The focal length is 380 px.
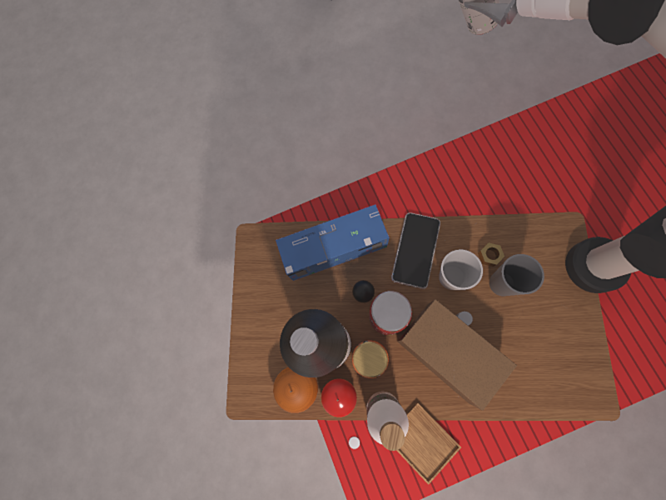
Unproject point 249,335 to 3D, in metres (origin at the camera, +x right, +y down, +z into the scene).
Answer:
(-0.163, 0.166, 0.744)

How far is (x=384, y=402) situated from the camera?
1.852 ft

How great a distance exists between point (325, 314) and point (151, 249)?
1209 mm

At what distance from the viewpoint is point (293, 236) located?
0.715 meters

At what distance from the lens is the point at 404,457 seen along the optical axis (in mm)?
660

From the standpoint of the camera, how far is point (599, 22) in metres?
0.459

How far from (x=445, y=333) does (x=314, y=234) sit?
0.948 feet

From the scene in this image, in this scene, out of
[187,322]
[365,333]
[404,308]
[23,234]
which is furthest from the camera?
[23,234]

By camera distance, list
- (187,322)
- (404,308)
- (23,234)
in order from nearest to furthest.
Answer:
(404,308)
(187,322)
(23,234)

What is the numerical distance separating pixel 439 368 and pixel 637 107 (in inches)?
27.45

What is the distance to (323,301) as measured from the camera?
2.457ft

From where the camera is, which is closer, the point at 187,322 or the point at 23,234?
the point at 187,322

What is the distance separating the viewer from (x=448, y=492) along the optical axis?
1202mm

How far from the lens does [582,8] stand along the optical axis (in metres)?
0.469

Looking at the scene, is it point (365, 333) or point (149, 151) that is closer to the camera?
point (365, 333)

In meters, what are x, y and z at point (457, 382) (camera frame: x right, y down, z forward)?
(0.200, 0.213, 0.613)

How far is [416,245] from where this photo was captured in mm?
754

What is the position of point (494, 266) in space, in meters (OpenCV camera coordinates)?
(0.310, 0.031, 0.735)

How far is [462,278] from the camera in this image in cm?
73.5

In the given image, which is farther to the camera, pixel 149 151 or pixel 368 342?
pixel 149 151

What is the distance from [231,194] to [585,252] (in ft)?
3.984

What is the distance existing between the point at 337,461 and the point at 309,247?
0.384 m

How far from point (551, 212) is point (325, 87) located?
1.145 meters
